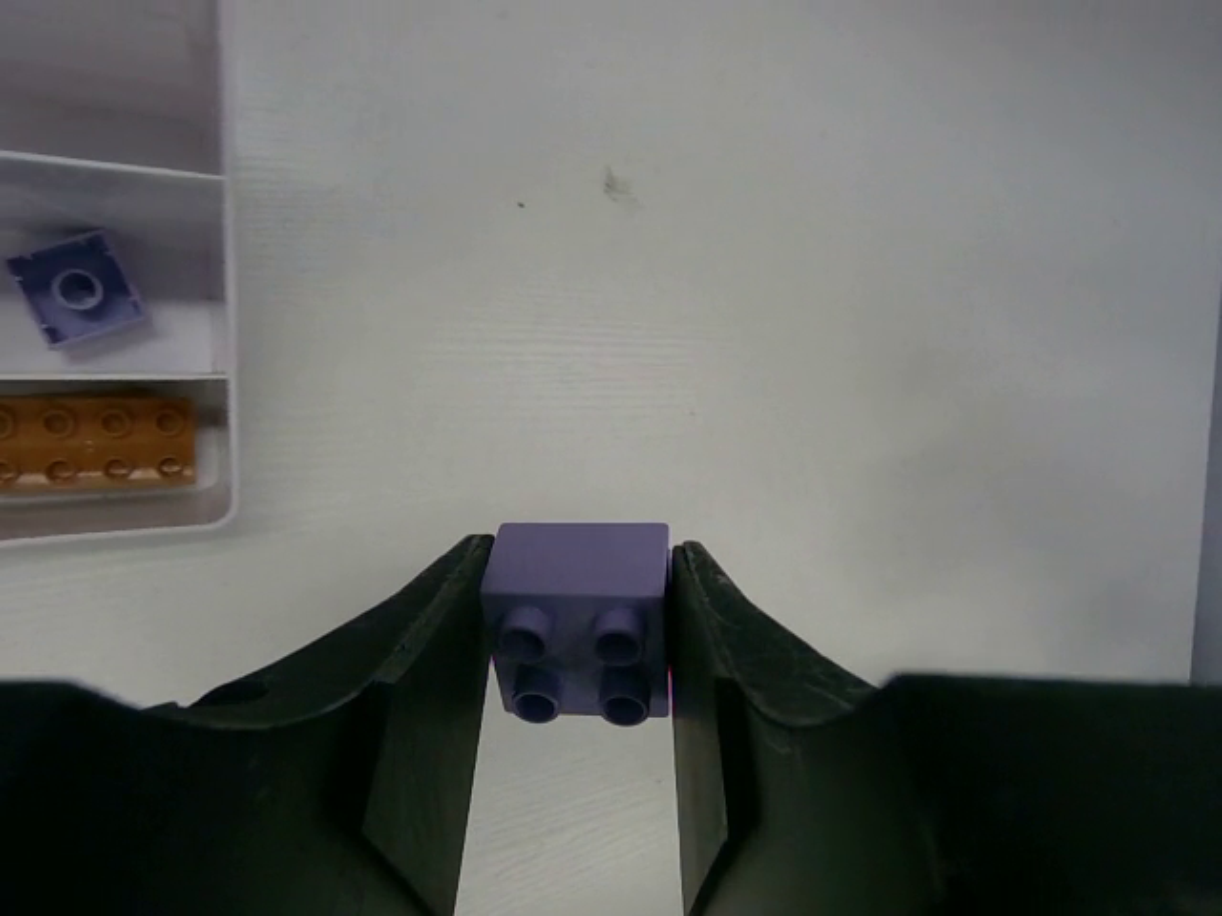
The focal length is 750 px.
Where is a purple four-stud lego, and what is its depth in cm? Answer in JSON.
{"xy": [575, 590], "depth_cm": 12.1}
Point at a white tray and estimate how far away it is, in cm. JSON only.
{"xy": [111, 86], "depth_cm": 25.4}
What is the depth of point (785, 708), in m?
0.07
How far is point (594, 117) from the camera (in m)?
0.35
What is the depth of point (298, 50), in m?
0.29
